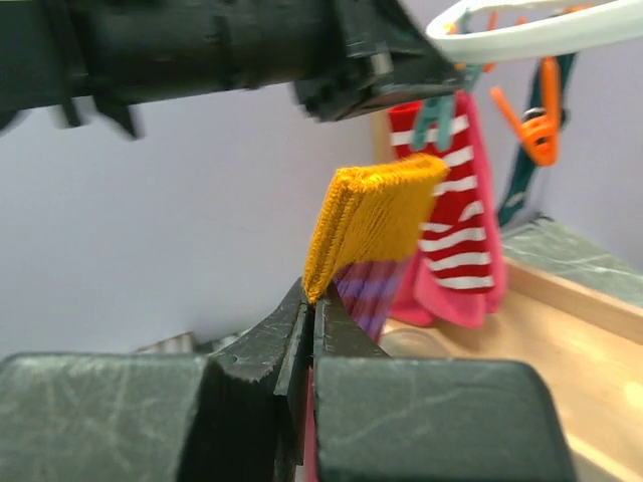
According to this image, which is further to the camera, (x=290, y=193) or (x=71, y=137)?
(x=290, y=193)

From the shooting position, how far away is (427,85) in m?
0.233

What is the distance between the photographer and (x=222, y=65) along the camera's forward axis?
180 millimetres

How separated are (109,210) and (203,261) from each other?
14.6cm

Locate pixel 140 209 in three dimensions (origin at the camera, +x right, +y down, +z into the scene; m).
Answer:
(-0.246, -0.039, 0.511)

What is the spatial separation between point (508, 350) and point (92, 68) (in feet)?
1.846

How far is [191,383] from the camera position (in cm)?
3.3

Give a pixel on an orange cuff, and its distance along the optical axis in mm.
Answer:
(376, 212), 130 mm

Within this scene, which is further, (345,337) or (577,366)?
(577,366)

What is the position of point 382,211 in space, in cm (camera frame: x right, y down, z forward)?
(1.8, -0.9, 13.3)

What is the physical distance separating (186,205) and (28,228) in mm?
185

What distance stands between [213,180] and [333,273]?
17.20 inches

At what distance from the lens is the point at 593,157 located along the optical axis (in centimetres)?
66.4

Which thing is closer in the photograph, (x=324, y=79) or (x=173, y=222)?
(x=324, y=79)

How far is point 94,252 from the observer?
20.50 inches

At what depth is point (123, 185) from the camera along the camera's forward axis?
0.487 metres

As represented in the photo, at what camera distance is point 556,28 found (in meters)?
0.181

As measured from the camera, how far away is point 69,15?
0.149 m
